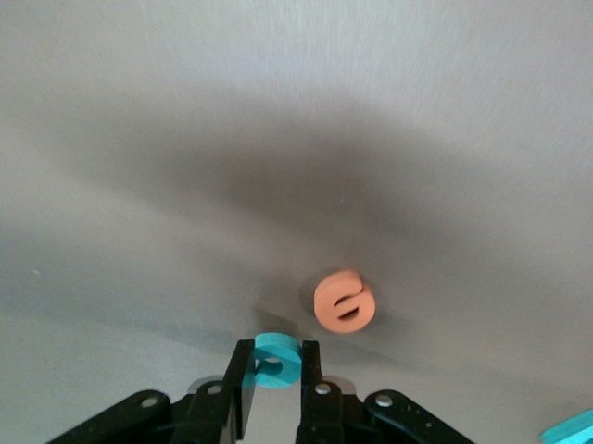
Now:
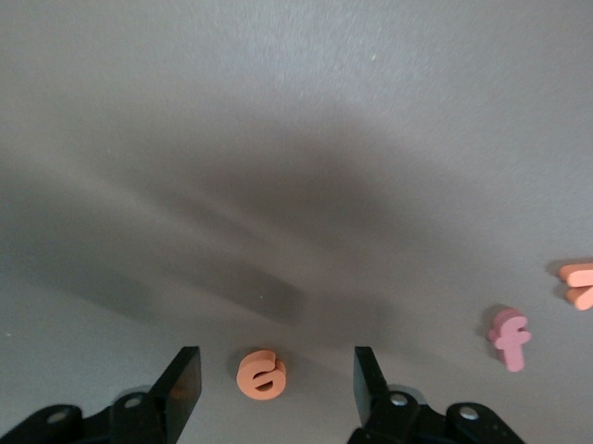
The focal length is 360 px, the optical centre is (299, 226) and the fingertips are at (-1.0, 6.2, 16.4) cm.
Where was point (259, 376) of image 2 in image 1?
[342, 303]
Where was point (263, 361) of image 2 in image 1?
[346, 282]
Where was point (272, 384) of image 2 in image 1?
[359, 311]
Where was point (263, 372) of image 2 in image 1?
[347, 296]
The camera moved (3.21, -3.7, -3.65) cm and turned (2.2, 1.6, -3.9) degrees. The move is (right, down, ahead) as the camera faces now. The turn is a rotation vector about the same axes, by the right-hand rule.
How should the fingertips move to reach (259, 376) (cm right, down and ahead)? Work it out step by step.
Same point in image 1: (342, 303)
Lens distortion: small
Corrected for the turn = (342, 303) rotated by (-2.2, -1.6, 3.9) degrees = (326, 320)
Disparity in x = 326 - 259 = 67 px
Pixels from centre = 326 - 299 = 27 px
Depth = (focal length * move right - pixels from centre * move ahead) / disparity = (360 * 3.21 - 27 * (-3.65)) / 67 = (1155.6 - (-98.55)) / 67 = 1254.15 / 67 = 18.7 cm
Right of the camera = (x - centre x) * depth / focal length = (259 - 299) * 18.7 / 360 = -2.1 cm
Down from the camera = (y - centre y) * depth / focal length = (376 - 226) * 18.7 / 360 = 7.8 cm
Offset = (right, down, depth) - fingertips = (-2.1, 7.8, 18.7) - (-1.0, 6.2, 16.4) = (-1.1, 1.6, 2.3) cm
Between the fingers? no
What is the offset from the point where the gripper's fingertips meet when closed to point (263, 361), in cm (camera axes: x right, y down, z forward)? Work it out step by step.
Same point in image 1: (346, 282)
Lens distortion: small
Corrected for the turn = (346, 282) rotated by (-2.2, -1.6, 3.9) degrees = (332, 299)
Disparity in x = 332 - 263 = 69 px
Pixels from centre = 332 - 299 = 33 px
Depth = (focal length * move right - pixels from centre * move ahead) / disparity = (360 * 3.21 - 33 * (-3.65)) / 69 = (1155.6 - (-120.45)) / 69 = 1276.05 / 69 = 18.5 cm
Right of the camera = (x - centre x) * depth / focal length = (263 - 299) * 18.5 / 360 = -1.9 cm
Down from the camera = (y - centre y) * depth / focal length = (361 - 226) * 18.5 / 360 = 6.9 cm
Offset = (right, down, depth) - fingertips = (-1.9, 6.9, 18.5) - (-1.0, 6.2, 16.4) = (-0.9, 0.7, 2.1) cm
Between the fingers? no
